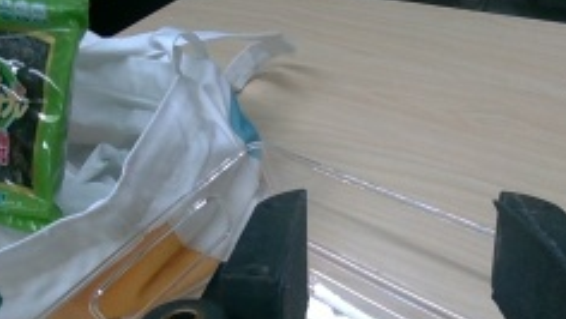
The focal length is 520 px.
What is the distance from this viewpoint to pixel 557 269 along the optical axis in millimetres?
68

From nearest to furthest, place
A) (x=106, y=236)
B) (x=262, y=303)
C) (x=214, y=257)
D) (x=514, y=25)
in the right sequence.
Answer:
(x=262, y=303) → (x=106, y=236) → (x=214, y=257) → (x=514, y=25)

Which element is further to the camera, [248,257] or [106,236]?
[106,236]

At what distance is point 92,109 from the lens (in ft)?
1.45

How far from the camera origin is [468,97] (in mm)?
415

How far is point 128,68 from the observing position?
413mm

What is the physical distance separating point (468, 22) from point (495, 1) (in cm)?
144.3

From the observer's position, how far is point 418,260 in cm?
30.4

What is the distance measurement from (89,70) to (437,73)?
0.930ft

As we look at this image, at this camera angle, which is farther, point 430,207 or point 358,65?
point 358,65

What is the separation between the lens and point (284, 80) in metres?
0.50

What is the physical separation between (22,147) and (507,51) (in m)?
0.38

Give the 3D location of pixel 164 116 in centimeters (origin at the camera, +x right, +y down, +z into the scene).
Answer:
(-6.1, -2.2, 29.0)

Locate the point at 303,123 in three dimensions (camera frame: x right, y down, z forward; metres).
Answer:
(0.018, -0.030, 0.444)

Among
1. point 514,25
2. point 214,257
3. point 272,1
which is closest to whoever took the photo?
point 214,257

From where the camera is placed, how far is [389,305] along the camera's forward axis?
284 millimetres

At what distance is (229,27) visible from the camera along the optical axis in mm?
625

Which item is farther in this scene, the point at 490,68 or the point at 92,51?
the point at 490,68

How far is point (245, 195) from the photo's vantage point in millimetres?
331

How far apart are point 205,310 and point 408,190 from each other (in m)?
0.30

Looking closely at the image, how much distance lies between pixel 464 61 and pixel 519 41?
0.06 metres

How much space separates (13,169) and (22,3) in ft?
0.31

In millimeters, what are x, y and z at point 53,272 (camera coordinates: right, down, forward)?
(-111, 56, 270)
